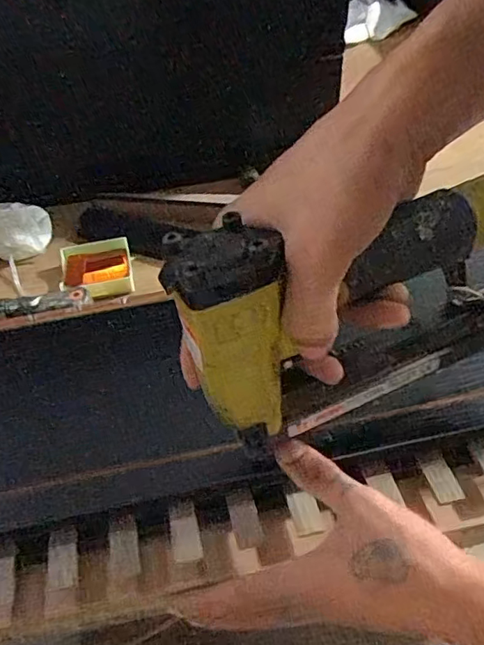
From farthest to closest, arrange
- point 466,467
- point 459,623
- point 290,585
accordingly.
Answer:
point 466,467 → point 290,585 → point 459,623

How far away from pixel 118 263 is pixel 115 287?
1.34 inches

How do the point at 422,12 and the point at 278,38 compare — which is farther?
the point at 422,12

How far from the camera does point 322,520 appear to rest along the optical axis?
308 millimetres

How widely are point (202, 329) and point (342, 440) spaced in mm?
155

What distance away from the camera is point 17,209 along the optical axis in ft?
1.786

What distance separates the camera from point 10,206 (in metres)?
0.542

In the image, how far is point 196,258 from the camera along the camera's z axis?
215mm

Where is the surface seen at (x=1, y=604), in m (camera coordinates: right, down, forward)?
(-0.137, 0.160, 0.285)

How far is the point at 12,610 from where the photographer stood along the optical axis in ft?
0.924

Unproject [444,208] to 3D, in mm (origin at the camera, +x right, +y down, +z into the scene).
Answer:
(93, -52, 249)

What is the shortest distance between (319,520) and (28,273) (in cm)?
37.7

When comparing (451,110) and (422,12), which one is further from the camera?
(422,12)

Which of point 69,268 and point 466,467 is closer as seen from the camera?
point 466,467

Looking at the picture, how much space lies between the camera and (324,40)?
54.7 cm

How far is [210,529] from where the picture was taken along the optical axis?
32.5cm

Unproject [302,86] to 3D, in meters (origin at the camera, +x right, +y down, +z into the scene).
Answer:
(0.064, -0.252, 0.583)

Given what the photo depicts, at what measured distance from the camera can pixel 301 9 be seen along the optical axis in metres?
0.501

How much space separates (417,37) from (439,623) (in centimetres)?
26.0

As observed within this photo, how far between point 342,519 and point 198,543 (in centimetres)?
8.7

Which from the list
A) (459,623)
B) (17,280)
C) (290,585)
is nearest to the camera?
(459,623)

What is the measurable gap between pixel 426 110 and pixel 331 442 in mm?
193

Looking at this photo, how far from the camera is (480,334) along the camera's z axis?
0.318 meters
